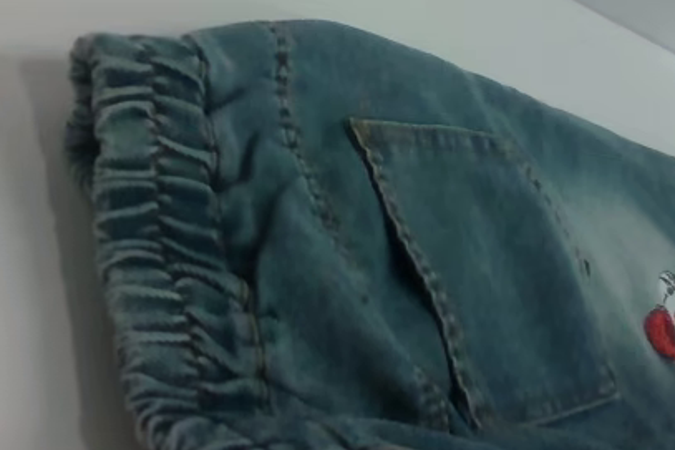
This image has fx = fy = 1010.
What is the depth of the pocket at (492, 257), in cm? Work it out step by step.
Physical span: about 12.8 cm
Endpoints: (443, 126), (553, 418)
Span in the image = sqrt((553 - 443)^2 + (418 - 126)^2) = 312 px
Depth = focal length * physical span / span in the image = 1010 * 12.8 / 312 = 41.4 cm
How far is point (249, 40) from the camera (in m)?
0.366
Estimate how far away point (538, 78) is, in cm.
57.8
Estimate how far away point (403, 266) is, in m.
0.378
